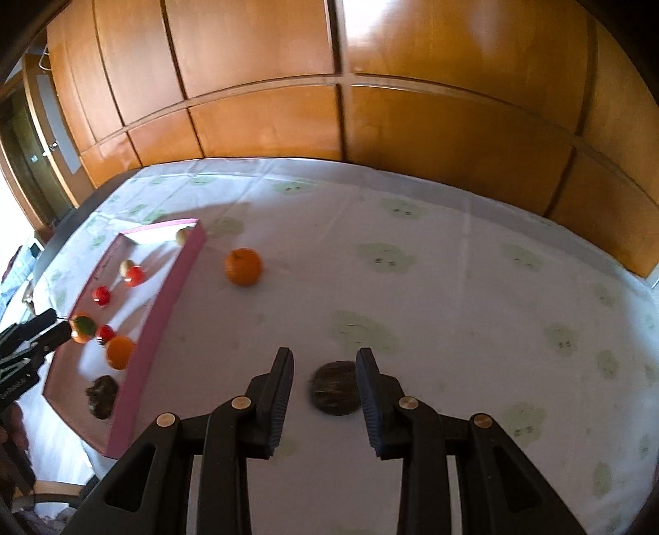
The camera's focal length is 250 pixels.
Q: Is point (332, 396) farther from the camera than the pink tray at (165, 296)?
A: No
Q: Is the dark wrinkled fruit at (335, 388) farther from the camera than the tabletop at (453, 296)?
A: No
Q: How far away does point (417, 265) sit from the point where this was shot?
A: About 26.2 cm
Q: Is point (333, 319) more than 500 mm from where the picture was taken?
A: No
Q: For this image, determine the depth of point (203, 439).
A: About 6.4 cm
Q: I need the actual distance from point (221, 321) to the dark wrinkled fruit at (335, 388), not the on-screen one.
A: About 13.3 cm
